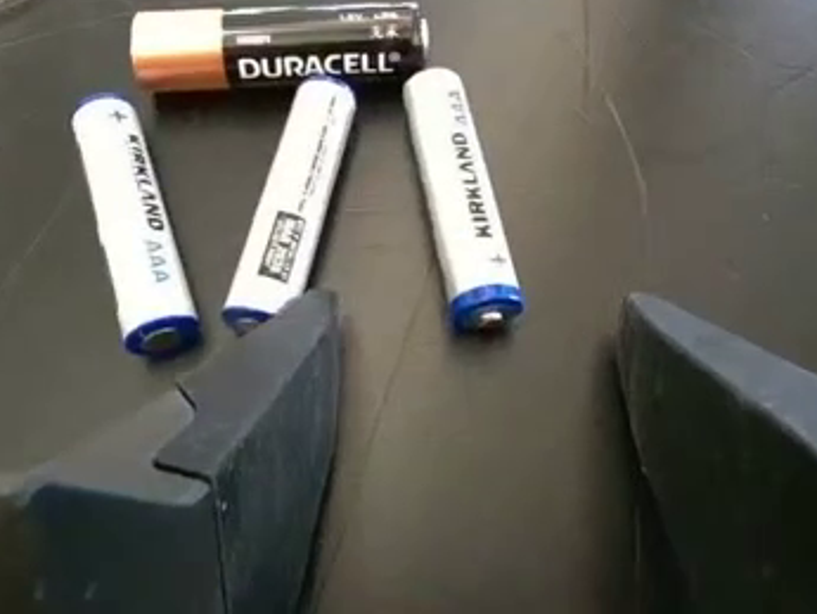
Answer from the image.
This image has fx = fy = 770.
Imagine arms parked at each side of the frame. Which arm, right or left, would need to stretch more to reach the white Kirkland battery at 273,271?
right
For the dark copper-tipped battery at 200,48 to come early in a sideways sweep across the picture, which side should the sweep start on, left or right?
left
